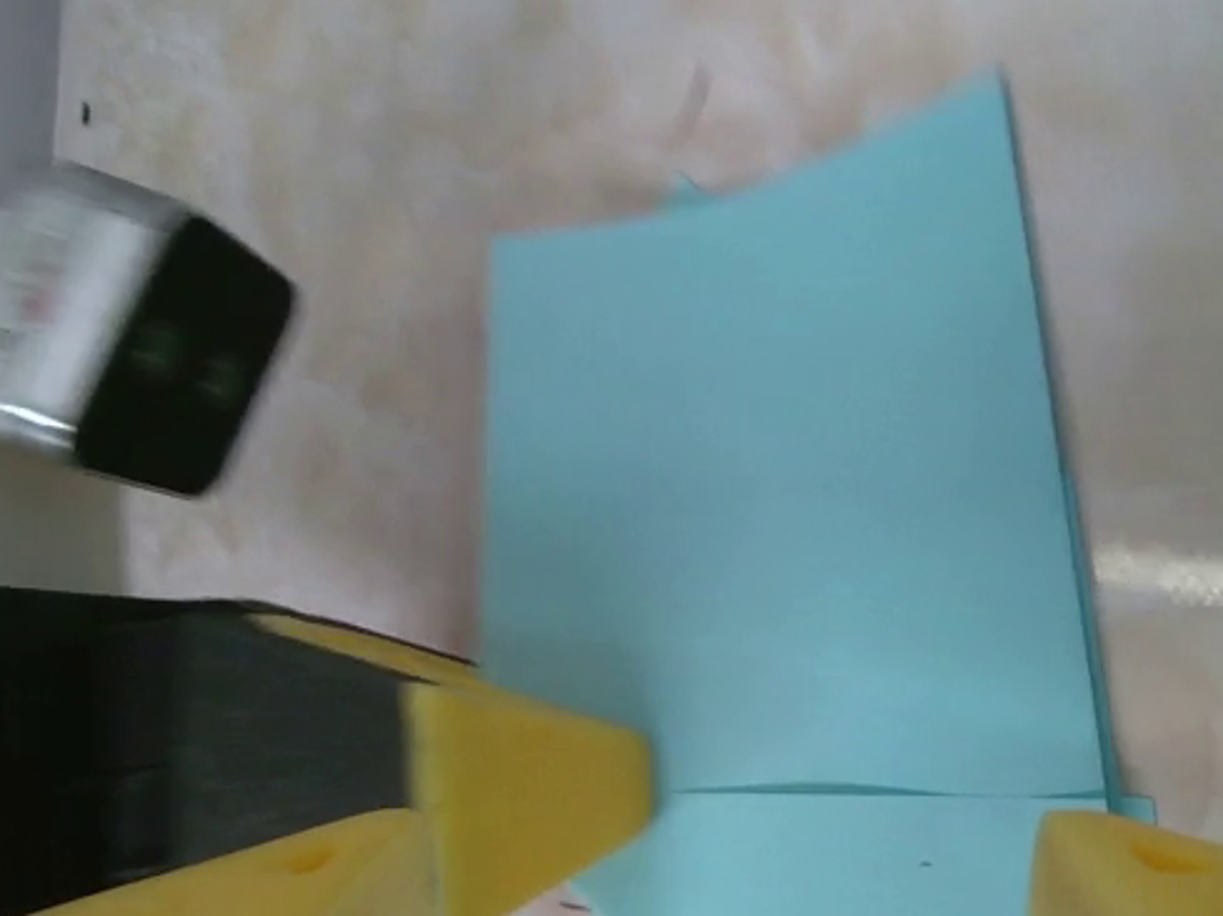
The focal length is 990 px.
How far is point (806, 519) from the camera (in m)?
0.161
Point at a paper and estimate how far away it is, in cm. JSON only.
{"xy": [784, 544], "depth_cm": 16.4}
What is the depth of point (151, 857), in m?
0.123
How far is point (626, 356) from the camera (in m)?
0.193
